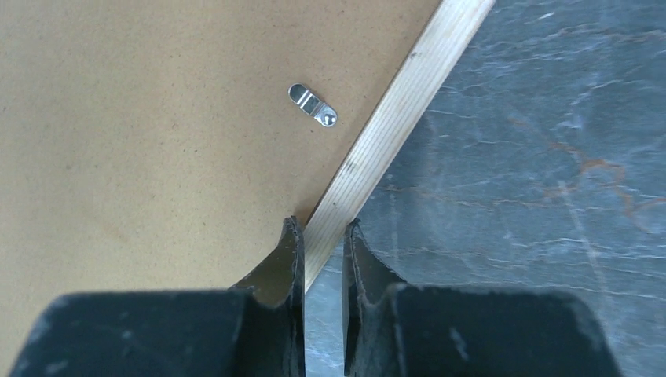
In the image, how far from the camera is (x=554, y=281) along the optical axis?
5.96 inches

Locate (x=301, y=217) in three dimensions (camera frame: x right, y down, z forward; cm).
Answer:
(-1.3, 1.3, 15.5)

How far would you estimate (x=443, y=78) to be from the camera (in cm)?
13.2

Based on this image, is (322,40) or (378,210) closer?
(322,40)

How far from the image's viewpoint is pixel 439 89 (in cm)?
14.1

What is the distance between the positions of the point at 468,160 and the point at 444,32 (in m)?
0.053

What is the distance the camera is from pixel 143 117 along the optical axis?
0.155 metres

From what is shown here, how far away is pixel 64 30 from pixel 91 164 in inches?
2.41

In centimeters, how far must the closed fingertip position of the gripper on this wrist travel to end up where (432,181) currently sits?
5.1

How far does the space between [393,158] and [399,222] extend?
0.033m

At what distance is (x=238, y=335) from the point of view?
3.1 centimetres

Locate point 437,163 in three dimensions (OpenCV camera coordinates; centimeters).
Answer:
(4.6, -1.1, 14.8)

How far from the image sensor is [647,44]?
0.413 ft

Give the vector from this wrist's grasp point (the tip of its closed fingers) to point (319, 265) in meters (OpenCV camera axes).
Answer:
(-0.004, 0.017, 0.004)

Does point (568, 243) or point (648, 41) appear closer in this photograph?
point (648, 41)

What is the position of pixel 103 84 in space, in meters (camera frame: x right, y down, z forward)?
(-0.105, -0.048, 0.155)

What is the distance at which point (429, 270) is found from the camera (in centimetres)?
15.9

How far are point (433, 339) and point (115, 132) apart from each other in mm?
175

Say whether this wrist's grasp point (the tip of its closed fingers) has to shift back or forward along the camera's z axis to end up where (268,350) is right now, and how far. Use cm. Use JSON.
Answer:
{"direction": "back", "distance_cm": 10.5}

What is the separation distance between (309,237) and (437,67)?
0.266 ft

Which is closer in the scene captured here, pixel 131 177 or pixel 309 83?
pixel 309 83

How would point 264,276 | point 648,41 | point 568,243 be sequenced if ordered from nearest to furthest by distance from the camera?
point 264,276
point 648,41
point 568,243

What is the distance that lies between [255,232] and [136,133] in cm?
7.3

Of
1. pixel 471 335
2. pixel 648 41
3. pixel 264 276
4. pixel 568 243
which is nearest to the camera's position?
pixel 471 335

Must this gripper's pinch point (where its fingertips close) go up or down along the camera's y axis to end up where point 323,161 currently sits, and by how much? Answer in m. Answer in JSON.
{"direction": "up", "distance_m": 0.029}

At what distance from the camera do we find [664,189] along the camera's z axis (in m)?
0.136

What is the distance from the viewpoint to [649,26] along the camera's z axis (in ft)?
0.409
